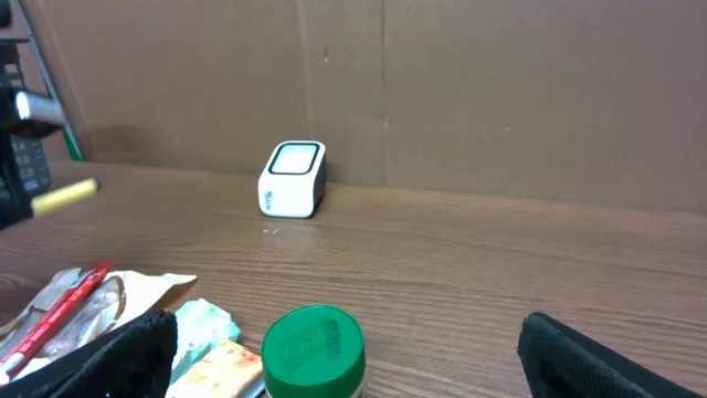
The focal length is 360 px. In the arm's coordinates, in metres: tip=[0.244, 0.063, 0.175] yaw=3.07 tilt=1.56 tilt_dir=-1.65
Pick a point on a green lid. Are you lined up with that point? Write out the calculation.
Green lid: pixel (313, 353)
Where the gripper would land if lowered vertically: below the picture
Error right in the picture ≈ -0.028 m
Error up in the picture ≈ 0.087 m
Picture right, in the arm's axes = (cos(yaw), sin(yaw)) = (cos(3.07), sin(3.07)) = (-0.997, 0.072)
Picture up, in the arm's axes = (-sin(yaw), cos(yaw)) = (-0.072, -0.997)
Move = error right × picture right + error up × picture up = -0.028 × (-0.997, 0.072) + 0.087 × (-0.072, -0.997) = (0.022, -0.089) m
New position = tip + move = (0.244, 0.063) + (0.022, -0.089) = (0.266, -0.026) m
Length of the move = √(0.022² + (-0.089)²) = 0.092 m
Lined up (within 0.02 m)? 0.092 ≥ 0.02, so no
